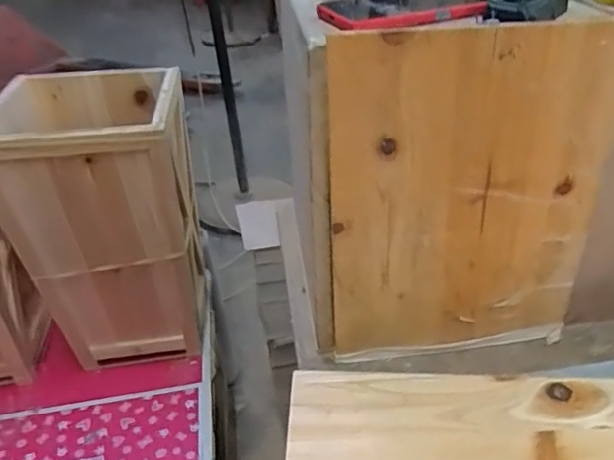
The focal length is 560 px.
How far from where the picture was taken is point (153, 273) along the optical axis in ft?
2.947

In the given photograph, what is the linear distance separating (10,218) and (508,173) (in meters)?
0.664

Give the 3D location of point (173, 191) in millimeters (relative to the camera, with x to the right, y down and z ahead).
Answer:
(-186, -54, 821)

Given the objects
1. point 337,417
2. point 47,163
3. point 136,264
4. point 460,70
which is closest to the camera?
point 460,70

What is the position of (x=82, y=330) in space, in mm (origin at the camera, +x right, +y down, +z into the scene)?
(-363, 166, 948)

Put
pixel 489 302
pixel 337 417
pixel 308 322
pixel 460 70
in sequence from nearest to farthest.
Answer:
pixel 460 70, pixel 337 417, pixel 489 302, pixel 308 322

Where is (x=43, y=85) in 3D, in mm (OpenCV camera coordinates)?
(-401, -220, 915)

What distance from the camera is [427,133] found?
507 millimetres

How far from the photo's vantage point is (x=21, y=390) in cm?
100.0

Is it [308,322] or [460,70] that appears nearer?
[460,70]

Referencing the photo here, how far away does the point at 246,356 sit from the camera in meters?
1.628

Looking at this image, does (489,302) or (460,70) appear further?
(489,302)

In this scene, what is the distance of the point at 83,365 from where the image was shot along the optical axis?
3.214 ft

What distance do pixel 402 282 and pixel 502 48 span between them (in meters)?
0.253

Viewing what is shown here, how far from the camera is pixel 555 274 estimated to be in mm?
617

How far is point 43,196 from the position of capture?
800 millimetres

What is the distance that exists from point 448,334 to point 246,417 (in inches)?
33.95

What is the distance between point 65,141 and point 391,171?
0.446 metres

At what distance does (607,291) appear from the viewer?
0.652m

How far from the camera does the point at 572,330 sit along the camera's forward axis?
67.5 cm

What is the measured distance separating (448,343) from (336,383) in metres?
0.152

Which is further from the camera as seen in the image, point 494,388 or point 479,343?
point 479,343

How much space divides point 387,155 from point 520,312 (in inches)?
10.72
